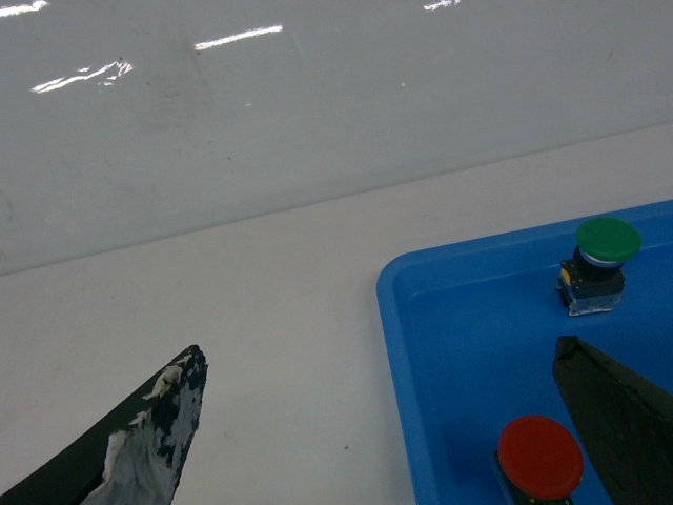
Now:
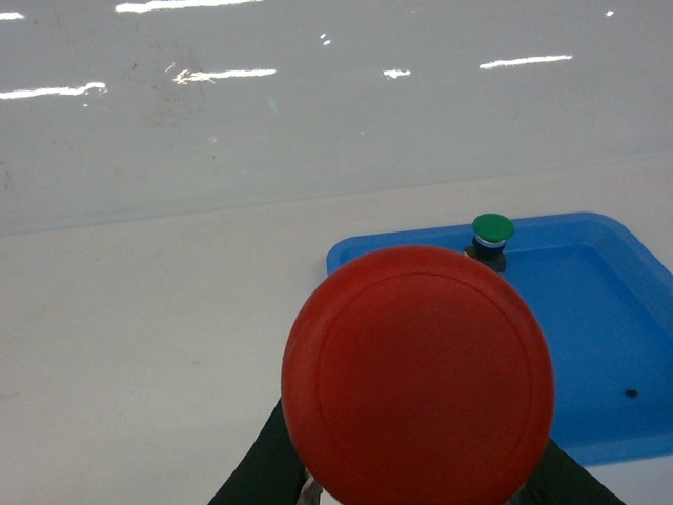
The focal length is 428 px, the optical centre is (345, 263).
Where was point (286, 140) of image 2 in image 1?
[314, 126]
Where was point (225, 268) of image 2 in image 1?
[255, 299]
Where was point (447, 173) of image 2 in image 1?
[519, 142]
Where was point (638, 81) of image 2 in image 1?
out of view
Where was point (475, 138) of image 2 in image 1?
[556, 93]
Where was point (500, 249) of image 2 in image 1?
[616, 268]
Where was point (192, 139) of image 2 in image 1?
[203, 139]
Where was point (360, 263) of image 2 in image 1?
moved
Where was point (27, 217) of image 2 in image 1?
[41, 247]
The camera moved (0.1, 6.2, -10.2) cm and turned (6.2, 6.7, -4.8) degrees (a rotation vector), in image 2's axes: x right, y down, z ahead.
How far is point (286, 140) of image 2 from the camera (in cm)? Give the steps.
Match in image 1: (314, 126)
Lens distortion: small
With the camera's turn undone = (314, 126) rotated by (-6.2, -6.7, 4.8) degrees = (274, 170)
Disparity in y = 170 - 140 = 30 px
Pixels from centre = 170 - 263 = -93 px
Depth = (focal length · move down - pixels from centre · move ahead) / disparity = (428 · 6.2 - (-93) · (-10.2)) / 30 = (2653.6 - 948.6) / 30 = 1705 / 30 = 56.8 cm
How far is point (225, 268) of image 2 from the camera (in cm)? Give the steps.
Match in image 1: (255, 299)
Lens distortion: small
With the camera's turn undone = (255, 299) rotated by (-6.2, -6.7, 4.8) degrees = (195, 338)
Disparity in y = 338 - 268 = 70 px
Pixels from centre = 338 - 263 = 75 px
Depth = (focal length · move down - pixels from centre · move ahead) / disparity = (428 · 6.2 - 75 · (-10.2)) / 70 = (2653.6 - (-765)) / 70 = 3418.6 / 70 = 48.8 cm
